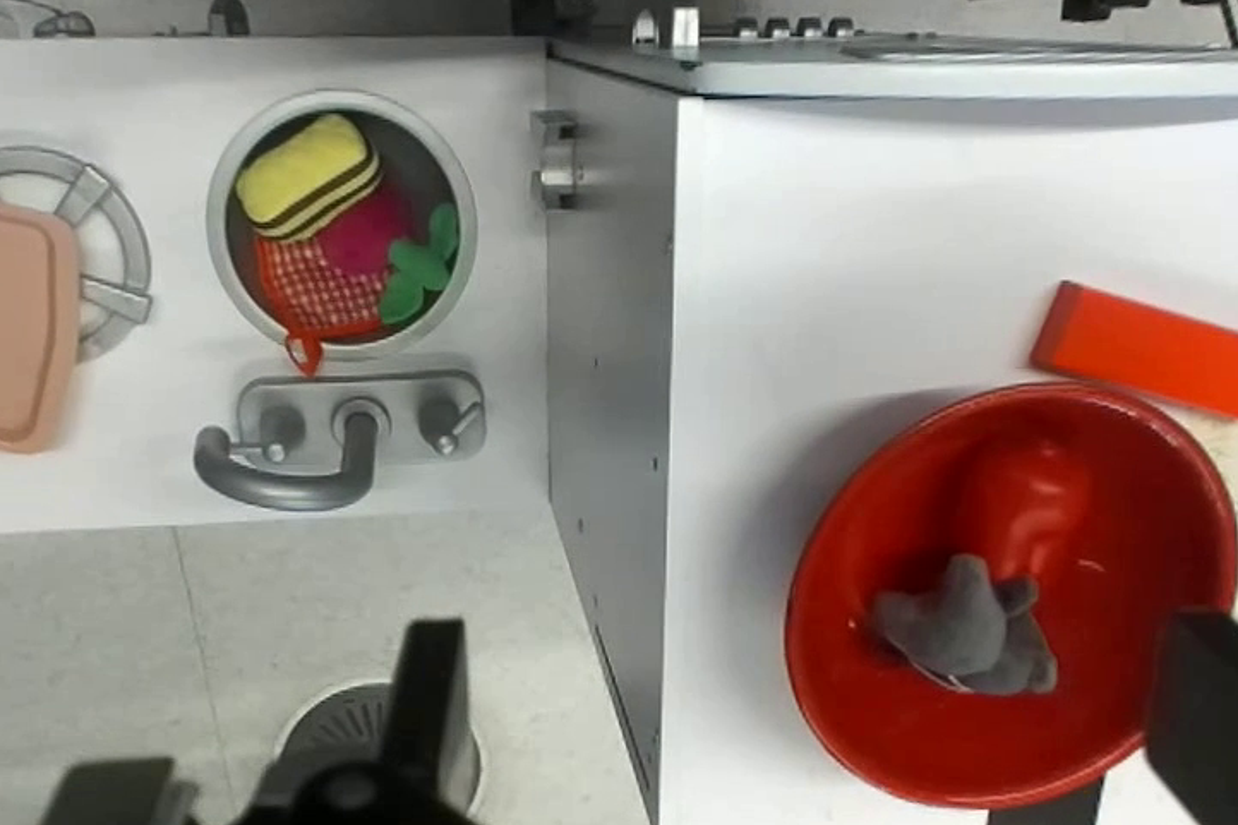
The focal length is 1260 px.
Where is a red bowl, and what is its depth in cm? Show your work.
Location: (1120, 635)
Edges: (877, 787), (1132, 399)
Size in pixels = √((1132 − 877)² + (787 − 399)²) = 464 px
Physical size ≈ 16.2 cm
Distance = focal length × physical size ÷ size in pixels = 1260 × 16.2 ÷ 464 = 44.0 cm
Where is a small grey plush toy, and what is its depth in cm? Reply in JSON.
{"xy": [973, 630], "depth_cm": 45.0}
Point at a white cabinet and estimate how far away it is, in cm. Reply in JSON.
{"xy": [846, 239], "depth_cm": 43.0}
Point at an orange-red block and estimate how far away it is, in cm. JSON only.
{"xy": [1166, 352], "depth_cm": 44.7}
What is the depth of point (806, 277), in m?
0.432
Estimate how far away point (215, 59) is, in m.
0.740
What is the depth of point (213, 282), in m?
0.787
